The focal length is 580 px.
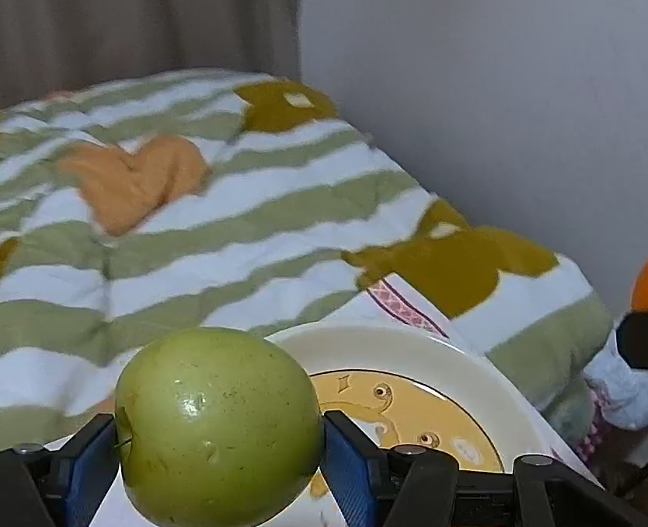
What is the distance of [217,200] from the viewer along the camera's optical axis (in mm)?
830

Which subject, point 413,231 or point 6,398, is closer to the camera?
point 6,398

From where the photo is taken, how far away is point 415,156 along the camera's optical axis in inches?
44.09

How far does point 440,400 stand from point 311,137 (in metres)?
0.688

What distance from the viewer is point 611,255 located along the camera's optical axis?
792 mm

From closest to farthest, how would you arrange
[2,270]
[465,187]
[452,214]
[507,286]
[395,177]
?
1. [507,286]
2. [2,270]
3. [452,214]
4. [395,177]
5. [465,187]

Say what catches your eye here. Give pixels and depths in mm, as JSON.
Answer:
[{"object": "green apple", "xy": [217, 431], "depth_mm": 118}, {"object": "cream bowl", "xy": [384, 350], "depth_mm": 354}]

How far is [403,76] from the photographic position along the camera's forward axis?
3.498 ft

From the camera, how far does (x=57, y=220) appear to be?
0.689 m

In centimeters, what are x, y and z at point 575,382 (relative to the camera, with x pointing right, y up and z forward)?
(32.6, -14.4, 68.2)

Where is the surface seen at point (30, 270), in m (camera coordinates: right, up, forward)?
(-0.345, -0.005, 0.624)

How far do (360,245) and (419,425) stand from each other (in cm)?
44.4

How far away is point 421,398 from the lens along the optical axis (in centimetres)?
34.4

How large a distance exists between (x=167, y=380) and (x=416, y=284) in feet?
1.597

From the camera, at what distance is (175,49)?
1347 mm

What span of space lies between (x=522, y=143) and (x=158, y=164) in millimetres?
572

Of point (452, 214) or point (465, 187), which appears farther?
point (465, 187)

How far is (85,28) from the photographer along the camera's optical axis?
1174 millimetres
